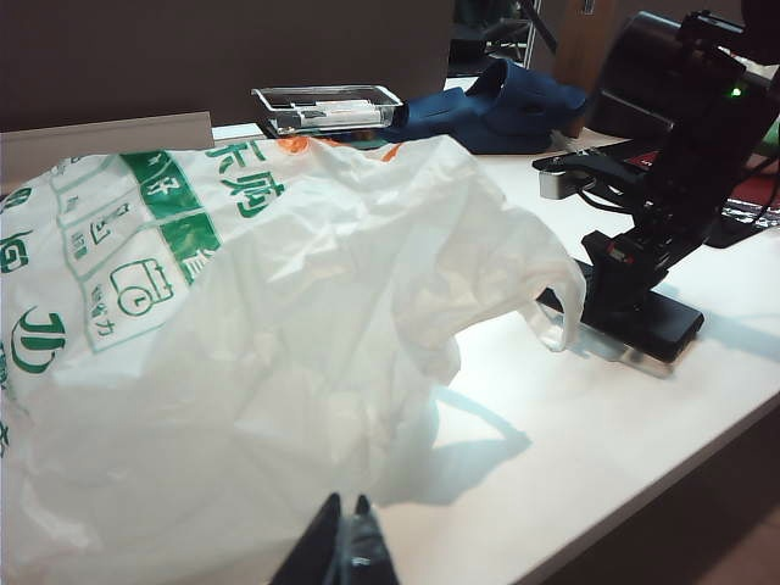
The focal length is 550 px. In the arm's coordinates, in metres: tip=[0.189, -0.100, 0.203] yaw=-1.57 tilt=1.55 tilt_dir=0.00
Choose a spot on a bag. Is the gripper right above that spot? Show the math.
Bag: at (244, 343)
Spot straight below the gripper: below the picture
Offset right in the picture ~ -0.054 m
Offset up in the picture ~ 0.119 m
Picture right, in the arm's axes = (cos(yaw), sin(yaw)) = (cos(-1.57), sin(-1.57)) = (0.001, -1.000)
Picture up, in the arm's axes = (-sin(yaw), cos(yaw)) = (1.000, 0.001)
Move = offset right * picture right + offset up * picture up = -0.054 * (0.001, -1.000) + 0.119 * (1.000, 0.001) = (0.119, 0.054) m
Goal = tip + move = (0.189, -0.100) + (0.119, 0.054) = (0.308, -0.046) m
Distance to move = sqrt(0.119**2 + 0.054**2) = 0.131 m
Lined up (within 0.02 m)? 0.131 >= 0.02, so no
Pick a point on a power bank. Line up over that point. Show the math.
Power bank: at (659, 324)
Spot straight below the gripper: below the picture
Offset right in the picture ~ 0.215 m
Offset up in the picture ~ 0.312 m
Picture right, in the arm's axes = (cos(yaw), sin(yaw)) = (cos(-1.57), sin(-1.57)) = (0.001, -1.000)
Picture up, in the arm's axes = (-sin(yaw), cos(yaw)) = (1.000, 0.001)
Move = offset right * picture right + offset up * picture up = 0.215 * (0.001, -1.000) + 0.312 * (1.000, 0.001) = (0.312, -0.215) m
Goal = tip + move = (0.189, -0.100) + (0.312, -0.215) = (0.501, -0.315) m
Distance to move = sqrt(0.312**2 + (-0.215)**2) = 0.379 m
Lined up to begin with (within 0.02 m)? 0.379 >= 0.02, so no
